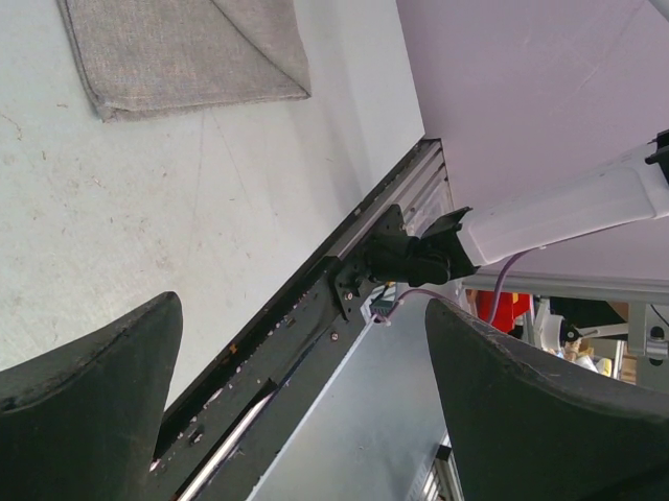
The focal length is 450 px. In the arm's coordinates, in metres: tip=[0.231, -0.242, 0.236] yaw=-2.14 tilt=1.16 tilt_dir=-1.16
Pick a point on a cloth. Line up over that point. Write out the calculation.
Cloth: at (176, 56)
Going straight down, the gripper lands at: (28, 277)
Gap right in the picture ≈ 0.114 m
Gap up in the picture ≈ 0.178 m
Picture right, in the arm's axes = (cos(yaw), sin(yaw)) = (cos(-2.14), sin(-2.14)) = (-0.539, -0.842)
Picture up, in the arm's axes = (-sin(yaw), cos(yaw)) = (0.842, -0.539)
Move = gap right × picture right + gap up × picture up = 0.114 × (-0.539, -0.842) + 0.178 × (0.842, -0.539) = (0.088, -0.192) m
Target = tip + move = (0.231, -0.242) + (0.088, -0.192) = (0.319, -0.434) m
Length of the move = √(0.088² + (-0.192)²) = 0.211 m
Lined up before moving (within 0.02 m)? 0.211 ≥ 0.02, so no
